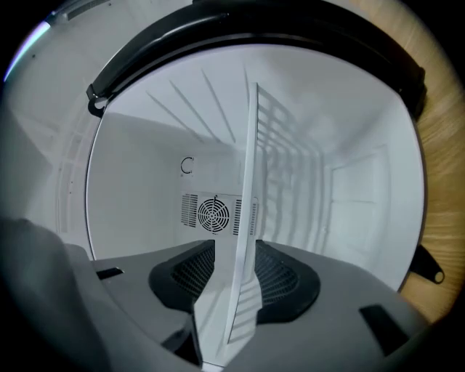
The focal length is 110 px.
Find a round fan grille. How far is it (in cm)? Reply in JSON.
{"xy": [213, 213], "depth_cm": 25.0}
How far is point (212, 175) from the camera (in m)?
0.258
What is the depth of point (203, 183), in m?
0.262
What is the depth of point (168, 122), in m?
0.156
